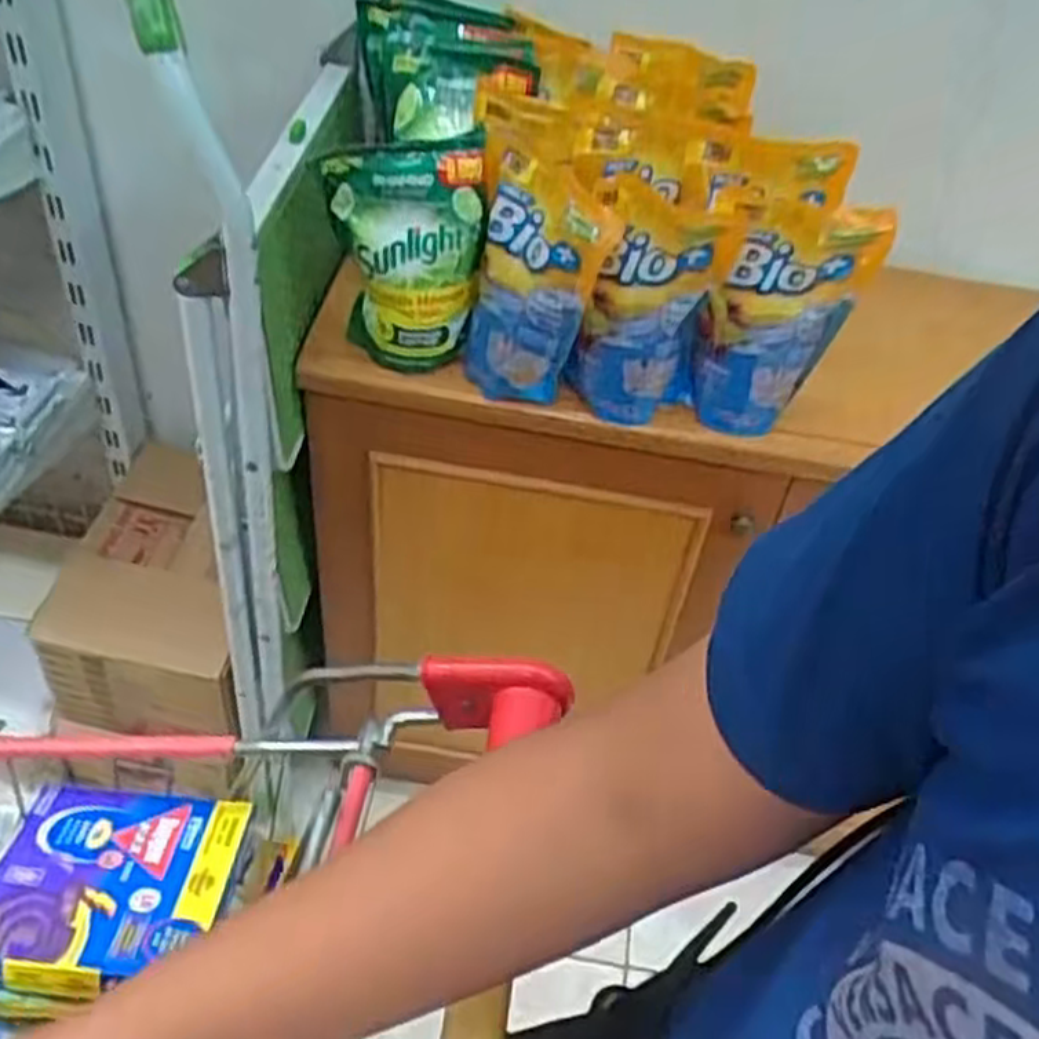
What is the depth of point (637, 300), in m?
0.88
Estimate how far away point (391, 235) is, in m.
0.89
